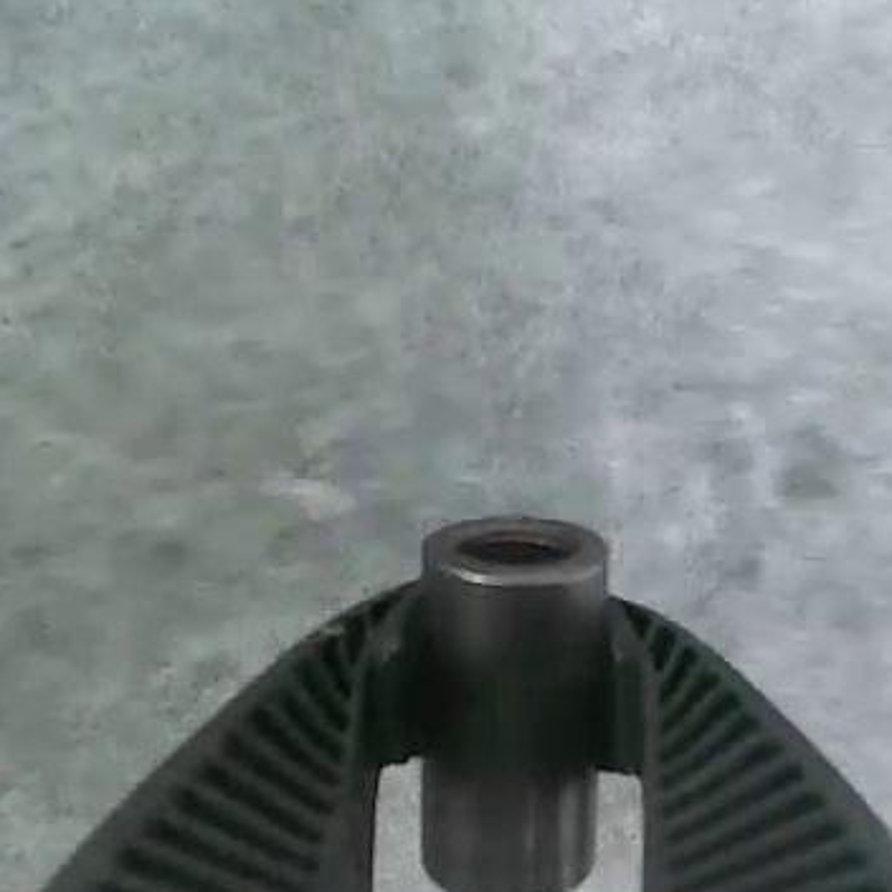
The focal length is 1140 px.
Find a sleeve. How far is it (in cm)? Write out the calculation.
Location: (508, 690)
Edge pixels: (415, 709), (610, 714)
Size in the image = √((610 − 415)² + (714 − 709)²) = 195 px
Real size ≈ 2.1 cm
Distance from the camera = focal length × real size / size in the image = 1140 × 2.1 / 195 = 12.3 cm
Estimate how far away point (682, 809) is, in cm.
9.8
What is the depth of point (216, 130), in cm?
16.0
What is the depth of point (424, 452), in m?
0.17
